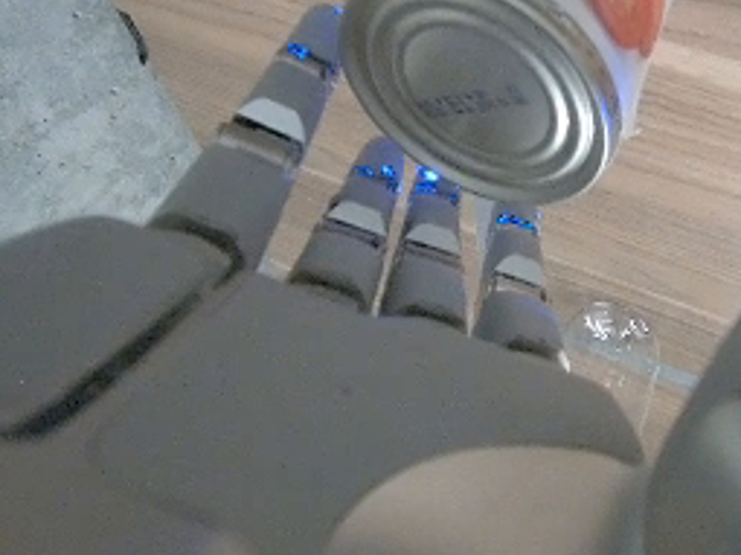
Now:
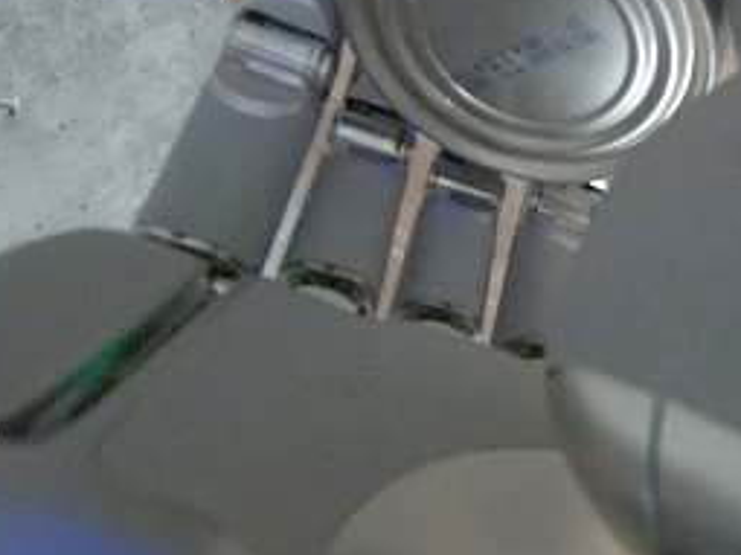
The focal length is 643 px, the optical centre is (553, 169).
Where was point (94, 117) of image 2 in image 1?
[14, 227]
